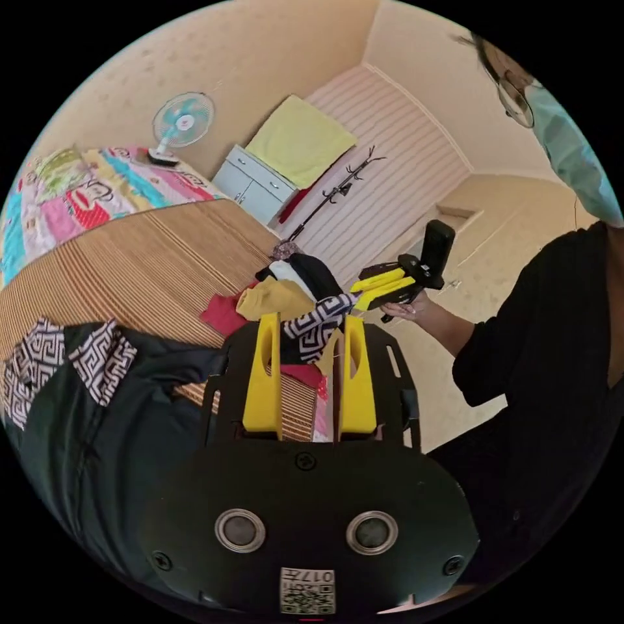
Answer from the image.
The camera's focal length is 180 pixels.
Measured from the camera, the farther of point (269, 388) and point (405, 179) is point (405, 179).
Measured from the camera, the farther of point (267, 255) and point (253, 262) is point (267, 255).
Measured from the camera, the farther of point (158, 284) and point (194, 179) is point (194, 179).
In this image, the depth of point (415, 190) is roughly 1.915 m.
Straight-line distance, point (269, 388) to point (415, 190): 2.923 m.
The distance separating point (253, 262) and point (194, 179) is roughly 0.775 m.
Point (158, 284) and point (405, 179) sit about 2.816 m from each other.
